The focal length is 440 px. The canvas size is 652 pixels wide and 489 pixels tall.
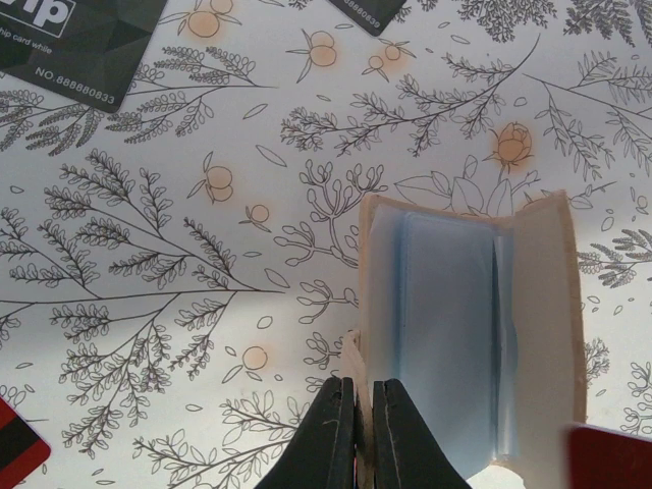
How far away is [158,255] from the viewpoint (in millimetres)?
166

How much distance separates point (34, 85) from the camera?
0.16 metres

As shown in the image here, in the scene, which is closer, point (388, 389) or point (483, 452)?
point (388, 389)

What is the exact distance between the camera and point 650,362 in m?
0.20

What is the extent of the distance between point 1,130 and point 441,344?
169 millimetres

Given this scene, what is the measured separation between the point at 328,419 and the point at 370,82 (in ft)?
0.48

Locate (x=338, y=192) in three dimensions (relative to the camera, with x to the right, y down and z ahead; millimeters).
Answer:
(5, -21, 178)

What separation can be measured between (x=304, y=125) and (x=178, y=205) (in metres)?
0.06

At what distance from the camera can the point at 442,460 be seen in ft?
0.19

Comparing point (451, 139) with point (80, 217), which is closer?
point (80, 217)

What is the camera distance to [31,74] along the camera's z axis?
0.534 ft

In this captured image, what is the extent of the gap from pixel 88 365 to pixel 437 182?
150 millimetres

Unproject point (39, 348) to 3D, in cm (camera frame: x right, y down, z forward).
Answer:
(-9.8, 3.6, 15.8)

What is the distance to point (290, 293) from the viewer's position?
0.17 metres

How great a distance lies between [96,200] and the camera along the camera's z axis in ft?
0.54

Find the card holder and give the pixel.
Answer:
(544, 306)

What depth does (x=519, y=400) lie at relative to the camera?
15.5 centimetres

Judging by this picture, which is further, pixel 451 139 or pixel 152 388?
pixel 451 139
